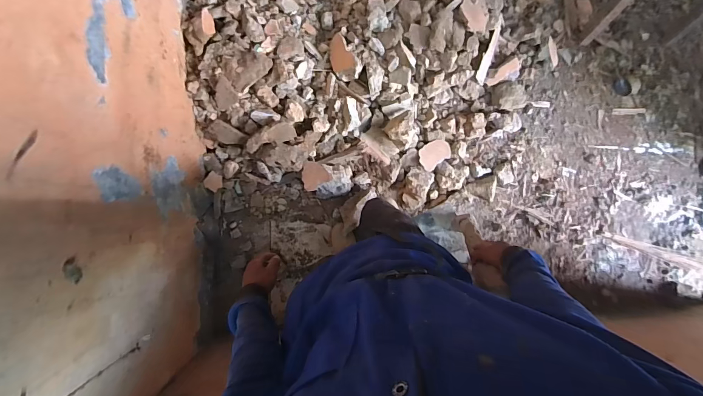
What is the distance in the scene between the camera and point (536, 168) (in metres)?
1.586

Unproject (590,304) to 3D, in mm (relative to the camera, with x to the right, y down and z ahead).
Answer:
(1085, 484, 1579)

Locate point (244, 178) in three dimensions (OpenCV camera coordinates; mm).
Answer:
(-441, -79, 1431)

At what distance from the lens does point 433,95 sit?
1.440 metres

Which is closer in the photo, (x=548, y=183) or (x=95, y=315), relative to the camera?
(x=95, y=315)

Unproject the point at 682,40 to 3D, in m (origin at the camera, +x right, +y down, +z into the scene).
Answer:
(1.632, -0.776, 1.714)

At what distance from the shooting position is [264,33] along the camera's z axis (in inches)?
49.30

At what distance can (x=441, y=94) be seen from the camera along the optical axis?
4.876ft

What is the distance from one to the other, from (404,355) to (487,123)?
140.7cm

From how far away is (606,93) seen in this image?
1.657 meters

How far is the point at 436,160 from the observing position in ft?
4.748

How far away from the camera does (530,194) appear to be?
1559 mm

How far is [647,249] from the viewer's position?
1651 millimetres

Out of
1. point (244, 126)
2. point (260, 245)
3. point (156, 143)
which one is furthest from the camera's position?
point (260, 245)

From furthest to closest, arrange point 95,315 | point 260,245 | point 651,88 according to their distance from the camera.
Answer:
point 651,88 → point 260,245 → point 95,315

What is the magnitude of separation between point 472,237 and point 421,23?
2.768 ft

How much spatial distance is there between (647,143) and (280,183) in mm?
1753

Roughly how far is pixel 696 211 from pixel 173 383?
2333 mm

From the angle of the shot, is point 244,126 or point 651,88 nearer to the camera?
point 244,126

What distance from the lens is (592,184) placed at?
1629 millimetres

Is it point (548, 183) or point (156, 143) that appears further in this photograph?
point (548, 183)

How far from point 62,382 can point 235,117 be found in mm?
947

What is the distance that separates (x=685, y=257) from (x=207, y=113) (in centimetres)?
225.1
